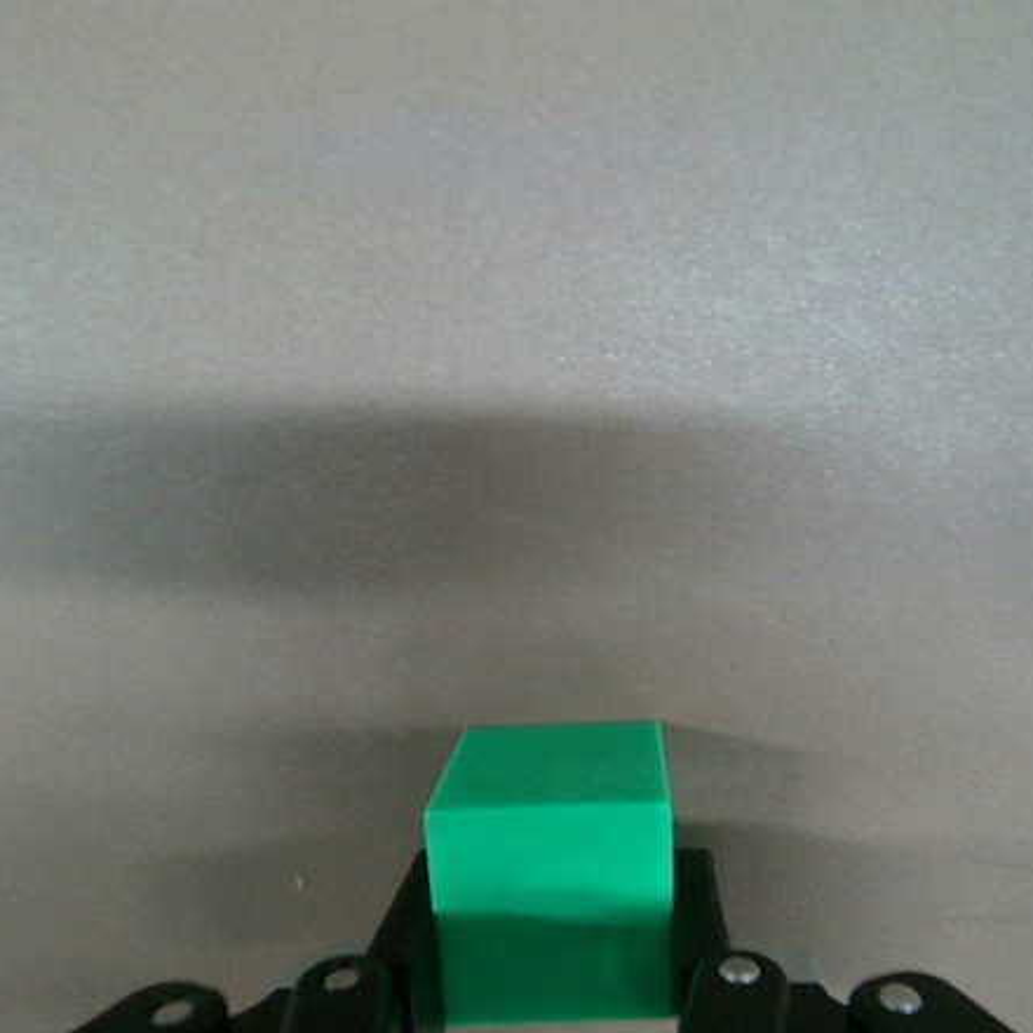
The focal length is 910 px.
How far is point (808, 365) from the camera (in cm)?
14.6
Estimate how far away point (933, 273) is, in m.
0.143
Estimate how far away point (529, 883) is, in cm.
12.5
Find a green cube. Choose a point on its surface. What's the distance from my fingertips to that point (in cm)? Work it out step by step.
Where the fingertips would meet: at (563, 897), depth ≈ 16.4 cm
Green cube: at (548, 865), depth ≈ 12.5 cm
Ahead = object depth − fingertip depth = 12.5 − 16.4 = -3.9 cm
Right of the fingertips ≈ 0.0 cm
Down from the fingertips ≈ -1.9 cm
Straight-line distance = √(ahead² + right² + down²) = √((-3.9)² + 0.0² + (-1.9)²) = 4.3 cm
